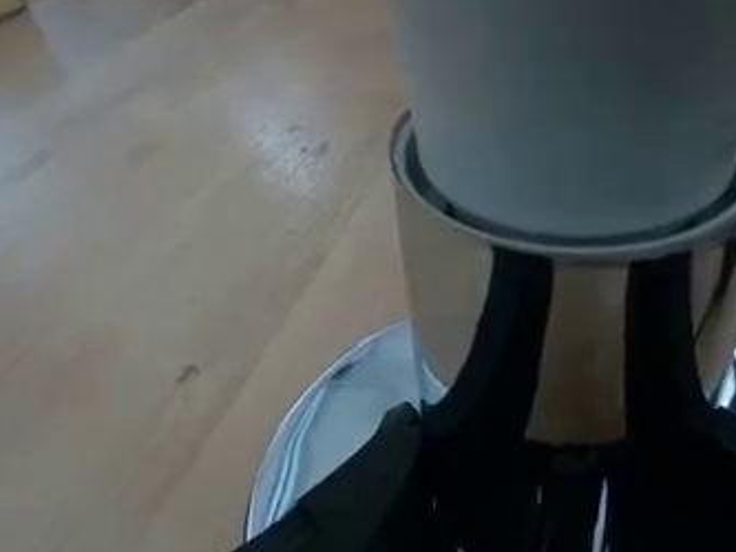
Could you estimate how far the chrome socket seen at x=549, y=431 is from the camera, in mm? Answer in JSON.
Answer:
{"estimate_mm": 78}
So is the point at x=343, y=58 further from the camera than 700 mm, would you say? Answer in JSON.
Answer:
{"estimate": false}
Need depth of the point at x=67, y=314 from the camera. Report lengths in mm. Answer in JSON.
Answer:
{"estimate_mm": 210}
Is the distance from the camera to the point at x=96, y=462 greater than the distance to the point at x=173, y=149? Answer in JSON.
Answer:
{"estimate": false}
The point at x=69, y=5 — depth, in mm? Answer in JSON.
Answer:
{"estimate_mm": 471}
Quick one: depth of the point at x=29, y=135, in mm? Answer in JSON.
Answer:
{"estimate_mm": 316}
What depth would a depth sensor at the camera report for the point at x=270, y=274, in mm? Answer in JSON.
Answer:
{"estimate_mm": 208}
I'd like to know the distance between the point at x=96, y=462 and the chrome socket seen at x=549, y=431. Report lengths in mm. Answer in JSON.
Answer:
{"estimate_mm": 117}
